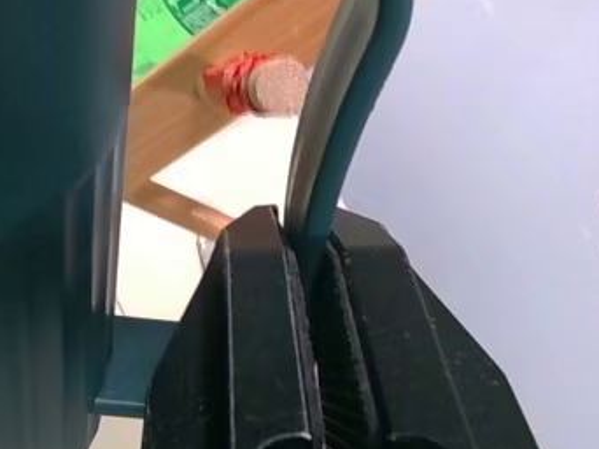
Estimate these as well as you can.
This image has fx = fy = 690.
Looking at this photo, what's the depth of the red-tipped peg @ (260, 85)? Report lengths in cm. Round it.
~18 cm

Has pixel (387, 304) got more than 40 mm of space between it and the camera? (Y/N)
Y

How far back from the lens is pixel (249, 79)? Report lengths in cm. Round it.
~18 cm

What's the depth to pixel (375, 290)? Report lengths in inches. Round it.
~3 in

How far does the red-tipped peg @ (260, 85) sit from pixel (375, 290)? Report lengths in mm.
~112 mm

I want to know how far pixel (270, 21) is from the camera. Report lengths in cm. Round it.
~17 cm

